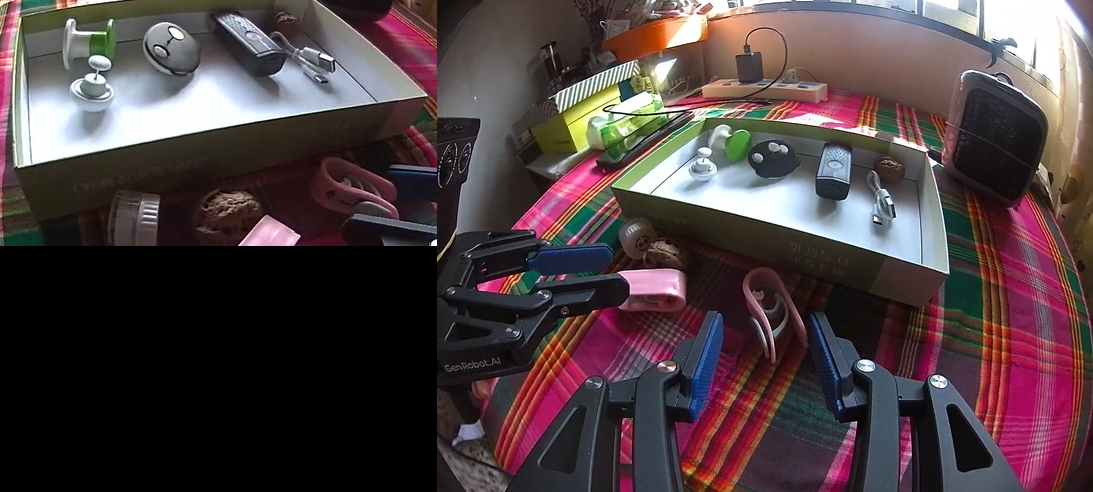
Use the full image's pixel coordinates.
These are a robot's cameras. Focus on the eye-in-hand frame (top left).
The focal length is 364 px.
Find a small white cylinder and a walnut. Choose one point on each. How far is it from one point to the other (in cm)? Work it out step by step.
Small white cylinder: at (134, 223), depth ≈ 13.2 cm
Walnut: at (227, 212), depth ≈ 14.0 cm
Offset in the image plane ≈ 3.5 cm
Depth offset = 14.0 - 13.2 = 0.8 cm
Straight-line distance = √(offset in the image plane² + depth offset²) = √(3.5² + 0.8²) = 3.6 cm
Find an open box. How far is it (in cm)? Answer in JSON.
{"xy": [218, 167], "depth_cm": 17.2}
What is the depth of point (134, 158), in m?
0.144
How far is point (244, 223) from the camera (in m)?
0.144
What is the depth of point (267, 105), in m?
0.229
